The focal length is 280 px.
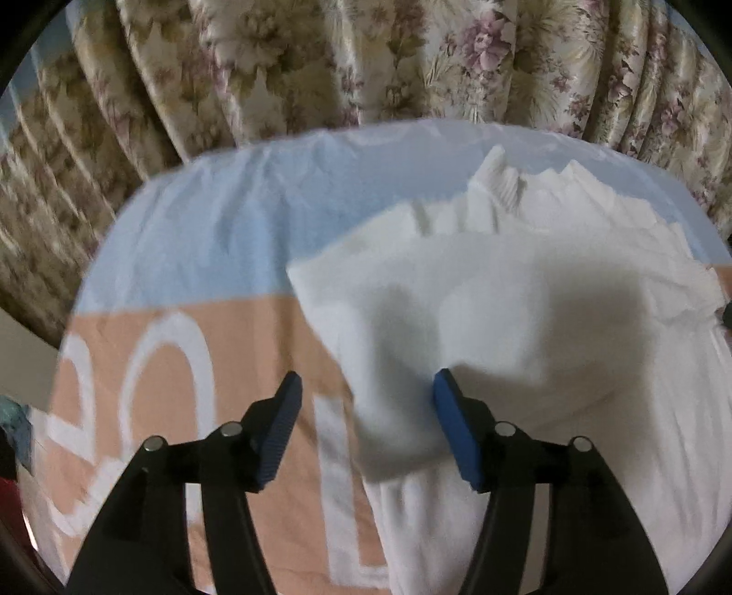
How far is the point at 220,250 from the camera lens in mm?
206

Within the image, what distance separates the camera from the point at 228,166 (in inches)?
10.51

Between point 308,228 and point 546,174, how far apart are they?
0.776 feet

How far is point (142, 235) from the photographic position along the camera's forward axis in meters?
0.231

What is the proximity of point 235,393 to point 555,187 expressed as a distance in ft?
1.026

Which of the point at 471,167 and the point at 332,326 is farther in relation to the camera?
the point at 471,167

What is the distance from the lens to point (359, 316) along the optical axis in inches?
4.99

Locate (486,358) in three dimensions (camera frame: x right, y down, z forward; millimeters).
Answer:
(58, 28, 126)

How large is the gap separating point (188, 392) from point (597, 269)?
293 millimetres

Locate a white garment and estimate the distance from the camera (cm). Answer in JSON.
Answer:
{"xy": [526, 321], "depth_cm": 13.2}

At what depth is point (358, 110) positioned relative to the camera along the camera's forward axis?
0.437 meters

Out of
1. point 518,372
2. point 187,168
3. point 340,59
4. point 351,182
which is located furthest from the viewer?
point 340,59

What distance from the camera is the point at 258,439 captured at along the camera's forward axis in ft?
0.235

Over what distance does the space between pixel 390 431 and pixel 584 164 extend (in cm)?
37.2

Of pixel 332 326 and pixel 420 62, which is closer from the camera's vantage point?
pixel 332 326

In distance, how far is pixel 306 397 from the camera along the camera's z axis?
14.4 cm

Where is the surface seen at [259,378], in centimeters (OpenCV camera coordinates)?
(-6.2, 4.5, 15.0)

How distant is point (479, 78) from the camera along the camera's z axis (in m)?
0.335
